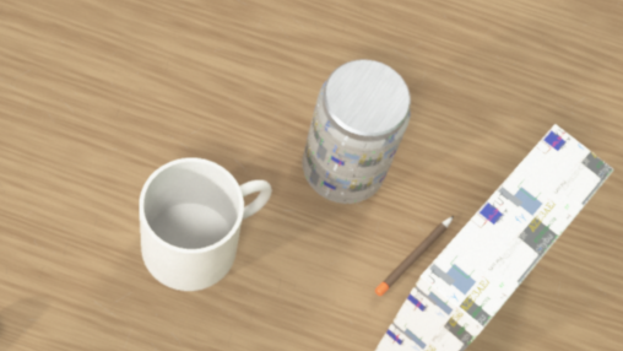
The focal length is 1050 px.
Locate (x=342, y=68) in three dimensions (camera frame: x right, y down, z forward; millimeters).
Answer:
(28, -97, 942)

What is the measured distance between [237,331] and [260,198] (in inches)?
4.92

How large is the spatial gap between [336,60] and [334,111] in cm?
20.5

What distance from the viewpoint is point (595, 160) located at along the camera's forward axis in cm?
85.3

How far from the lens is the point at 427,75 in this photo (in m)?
1.121

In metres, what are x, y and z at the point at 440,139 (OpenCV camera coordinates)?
(0.134, -0.038, 1.089)

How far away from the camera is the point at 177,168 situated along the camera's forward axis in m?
0.944

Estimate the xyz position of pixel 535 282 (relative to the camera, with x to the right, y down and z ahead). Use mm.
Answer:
(218, 104, 1032)

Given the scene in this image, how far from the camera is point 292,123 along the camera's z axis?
1.075m

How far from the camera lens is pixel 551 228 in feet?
2.692

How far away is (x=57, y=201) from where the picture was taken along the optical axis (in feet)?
3.299

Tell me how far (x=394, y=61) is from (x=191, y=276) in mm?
338

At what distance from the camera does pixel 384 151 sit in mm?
947

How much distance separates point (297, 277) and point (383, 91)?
200mm

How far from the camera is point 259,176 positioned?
1045 millimetres

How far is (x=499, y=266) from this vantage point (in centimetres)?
80.1
